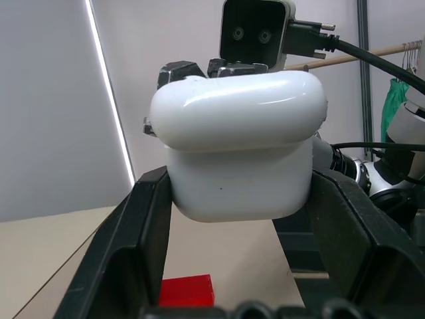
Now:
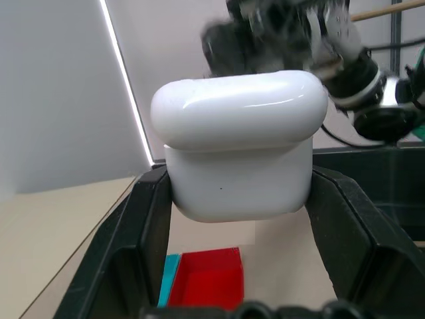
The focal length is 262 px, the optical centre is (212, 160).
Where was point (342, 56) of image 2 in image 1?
hidden
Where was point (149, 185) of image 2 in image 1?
on the gripper
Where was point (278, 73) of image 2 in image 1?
on the gripper
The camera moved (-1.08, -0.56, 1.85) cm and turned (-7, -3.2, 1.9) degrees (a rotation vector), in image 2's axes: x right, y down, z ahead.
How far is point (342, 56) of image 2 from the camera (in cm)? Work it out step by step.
In image 1: hidden, so can't triangulate
Depth by eye ~ 26.9 cm
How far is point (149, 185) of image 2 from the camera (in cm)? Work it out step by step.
In image 1: it moves with the camera, so can't triangulate
Depth by eye ~ 8.1 cm
